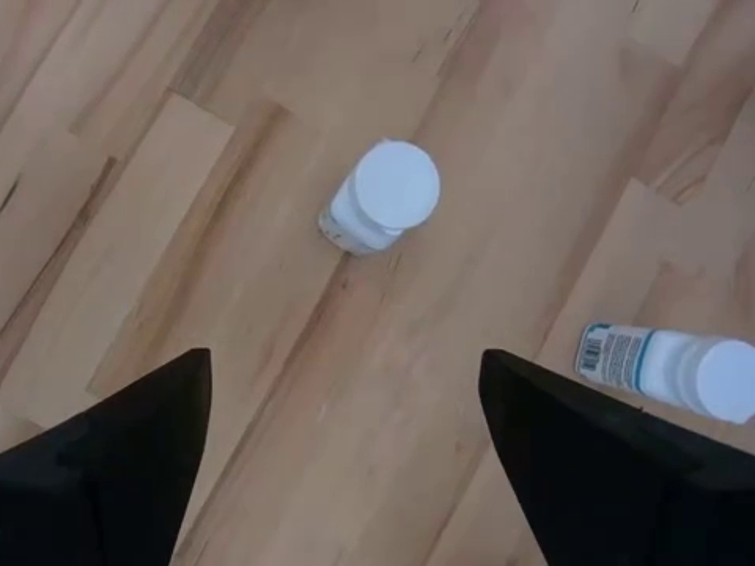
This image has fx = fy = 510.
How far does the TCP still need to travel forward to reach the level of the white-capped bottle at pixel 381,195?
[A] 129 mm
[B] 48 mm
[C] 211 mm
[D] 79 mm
A
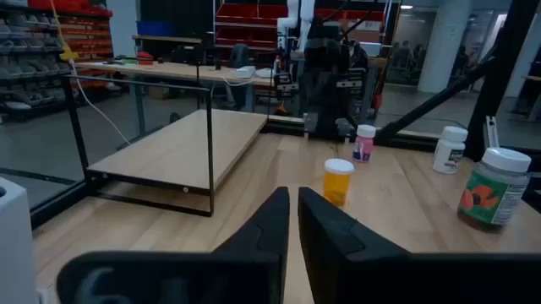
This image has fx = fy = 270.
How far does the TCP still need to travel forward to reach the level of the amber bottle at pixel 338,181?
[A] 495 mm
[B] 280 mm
B
